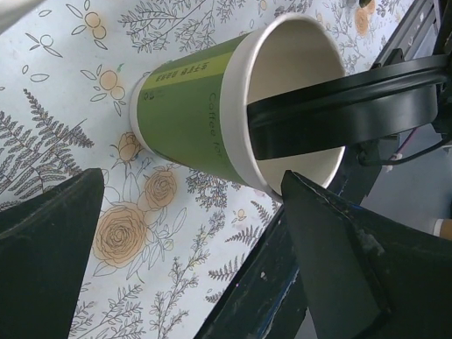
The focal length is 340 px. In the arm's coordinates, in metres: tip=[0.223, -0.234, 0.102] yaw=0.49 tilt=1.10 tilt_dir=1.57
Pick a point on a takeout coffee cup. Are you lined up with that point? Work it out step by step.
Takeout coffee cup: at (186, 113)
Spot straight below the gripper: (101, 168)
Gap right in the image ≈ 0.007 m
Gap up in the image ≈ 0.030 m
Image right, in the arm's axes = (cos(yaw), sin(yaw)) = (cos(0.49), sin(0.49)) = (0.882, 0.471)
Image up, in the arm's axes = (-sin(yaw), cos(yaw)) = (-0.471, 0.882)
Move = gap right × image right + gap up × image up = 0.007 × (0.882, 0.471) + 0.030 × (-0.471, 0.882) = (-0.008, 0.030) m
Target = tip + move = (0.223, -0.234) + (-0.008, 0.030) = (0.215, -0.204) m
Distance to move = √((-0.008)² + 0.030²) = 0.031 m
Lined up (within 0.02 m)? 0.031 ≥ 0.02, so no
